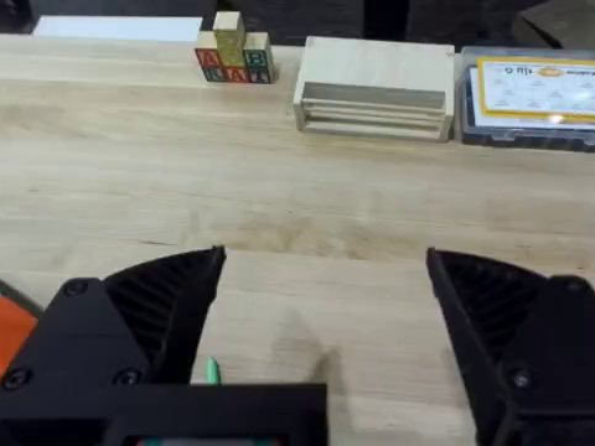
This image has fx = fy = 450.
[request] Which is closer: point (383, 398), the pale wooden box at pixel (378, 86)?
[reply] Point (383, 398).
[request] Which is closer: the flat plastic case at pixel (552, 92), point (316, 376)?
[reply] Point (316, 376).
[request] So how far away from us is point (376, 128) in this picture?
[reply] 55.3 centimetres.
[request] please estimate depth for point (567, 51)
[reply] 54.6 centimetres.
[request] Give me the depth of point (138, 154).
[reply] 58.1 centimetres.
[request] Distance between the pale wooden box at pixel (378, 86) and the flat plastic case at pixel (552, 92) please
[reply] 20.6 centimetres.
